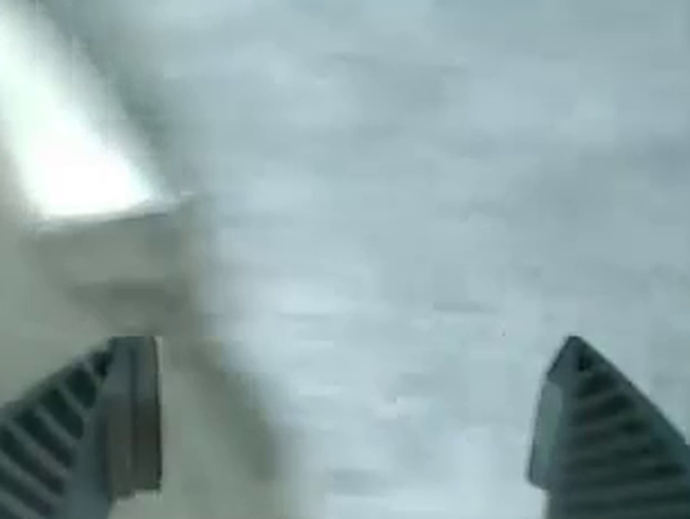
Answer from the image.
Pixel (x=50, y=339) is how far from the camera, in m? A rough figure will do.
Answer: 0.20 m
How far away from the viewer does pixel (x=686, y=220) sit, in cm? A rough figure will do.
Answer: 23 cm
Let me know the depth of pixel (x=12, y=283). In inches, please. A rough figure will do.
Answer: 7 in
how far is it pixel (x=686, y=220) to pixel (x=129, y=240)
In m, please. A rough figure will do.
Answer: 0.12 m
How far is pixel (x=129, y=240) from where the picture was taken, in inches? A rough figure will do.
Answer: 8 in
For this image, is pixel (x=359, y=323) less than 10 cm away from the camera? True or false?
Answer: false
